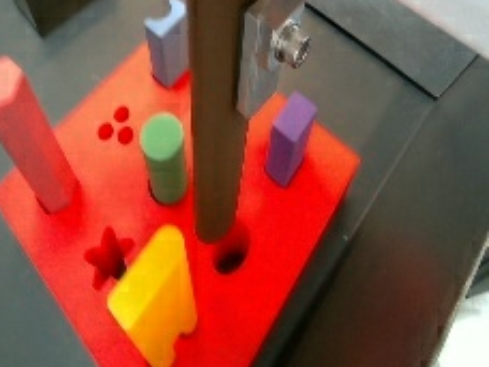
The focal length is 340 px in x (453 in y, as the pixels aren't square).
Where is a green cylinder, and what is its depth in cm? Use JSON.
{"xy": [166, 159], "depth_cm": 23.9}
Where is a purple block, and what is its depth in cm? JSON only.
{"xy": [290, 138], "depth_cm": 24.2}
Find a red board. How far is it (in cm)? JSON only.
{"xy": [69, 245], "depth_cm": 26.4}
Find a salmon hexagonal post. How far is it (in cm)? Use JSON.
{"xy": [22, 134], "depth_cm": 21.9}
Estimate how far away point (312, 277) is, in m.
0.295
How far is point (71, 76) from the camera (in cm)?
41.8
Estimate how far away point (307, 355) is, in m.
0.228
